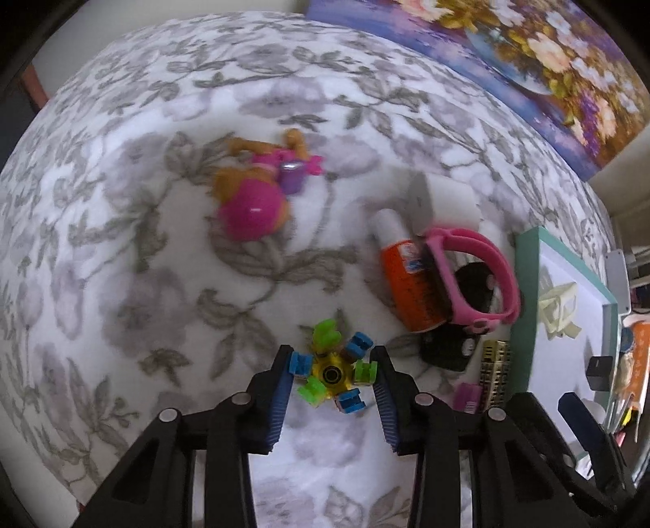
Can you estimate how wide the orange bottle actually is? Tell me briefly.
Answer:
Close to 2.2 cm.
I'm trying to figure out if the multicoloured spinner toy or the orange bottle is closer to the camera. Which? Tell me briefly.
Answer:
That would be the multicoloured spinner toy.
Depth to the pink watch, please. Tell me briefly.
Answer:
12.5 cm, roughly.
